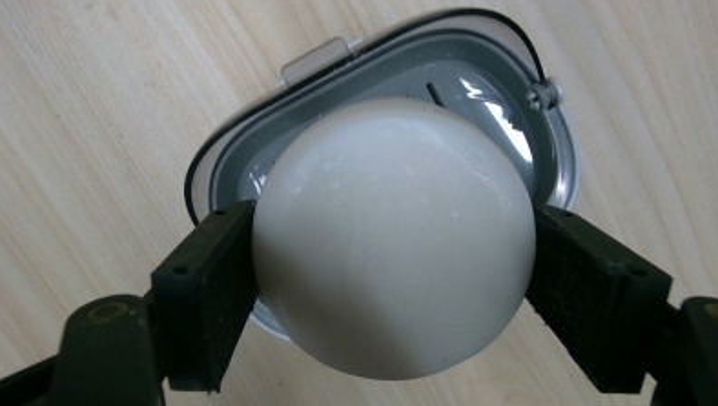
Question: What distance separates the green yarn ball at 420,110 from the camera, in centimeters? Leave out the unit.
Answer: No green yarn ball visible.

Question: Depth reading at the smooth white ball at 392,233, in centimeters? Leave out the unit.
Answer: 7.4

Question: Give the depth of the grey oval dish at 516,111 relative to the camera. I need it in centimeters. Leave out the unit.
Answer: 16.1

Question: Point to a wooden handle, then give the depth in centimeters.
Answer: No wooden handle in view.

